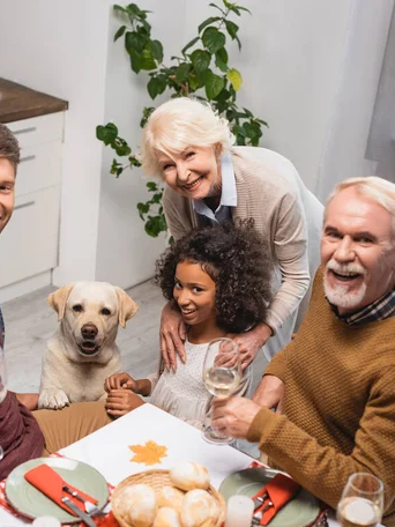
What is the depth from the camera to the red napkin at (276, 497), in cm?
178.4
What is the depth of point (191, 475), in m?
1.68
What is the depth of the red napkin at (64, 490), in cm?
173.7
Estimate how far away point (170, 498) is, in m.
1.62
